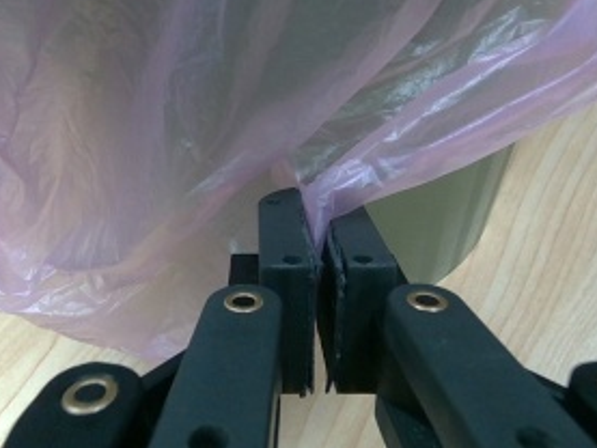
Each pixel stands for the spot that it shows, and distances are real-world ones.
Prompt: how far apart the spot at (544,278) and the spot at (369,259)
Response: About 14.3 cm.

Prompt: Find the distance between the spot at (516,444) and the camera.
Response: About 4.9 cm.

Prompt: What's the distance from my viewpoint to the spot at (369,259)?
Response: About 8.6 cm.

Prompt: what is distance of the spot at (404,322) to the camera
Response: About 7.1 cm.

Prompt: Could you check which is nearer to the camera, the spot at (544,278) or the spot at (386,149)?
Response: The spot at (386,149).

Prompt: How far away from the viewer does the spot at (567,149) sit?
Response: About 24.0 cm.

